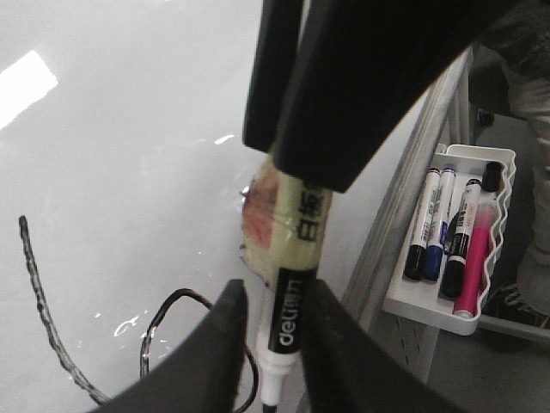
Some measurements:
> The pen at [415, 261] closer than 30 inches to the fingertips?
Yep.
